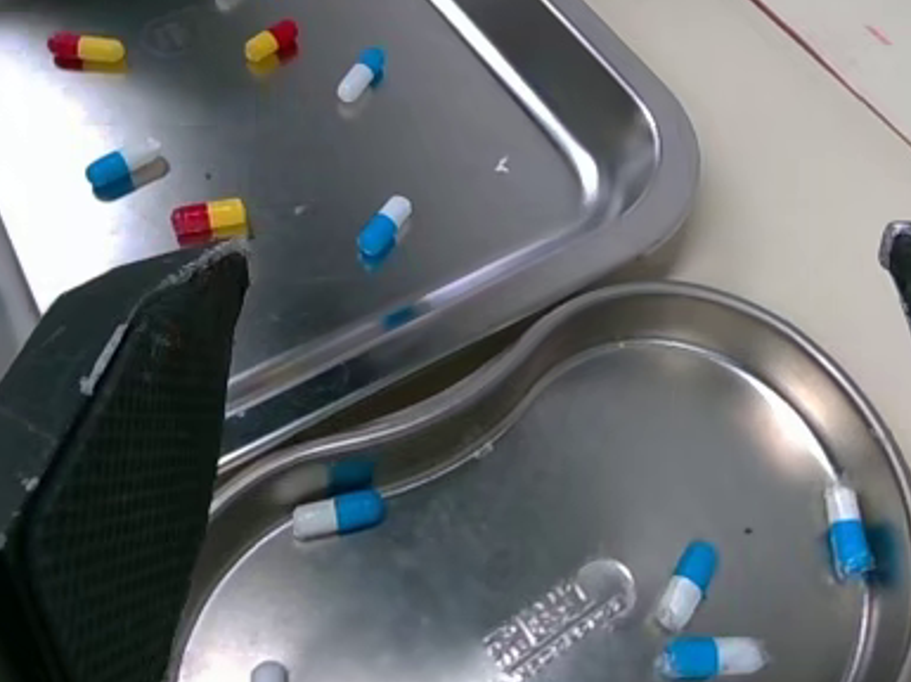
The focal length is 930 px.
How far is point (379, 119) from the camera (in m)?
0.286
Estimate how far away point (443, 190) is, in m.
0.271
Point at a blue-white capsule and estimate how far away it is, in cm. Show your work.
Position in the image: (344, 515)
Edge pixels: (291, 527), (385, 504)
Apparent size = √((385 - 291)² + (527 - 504)²) = 97 px
True size ≈ 2.1 cm
Depth = focal length · true size / apparent size = 930 · 2.1 / 97 = 20.1 cm
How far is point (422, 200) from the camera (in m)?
0.268
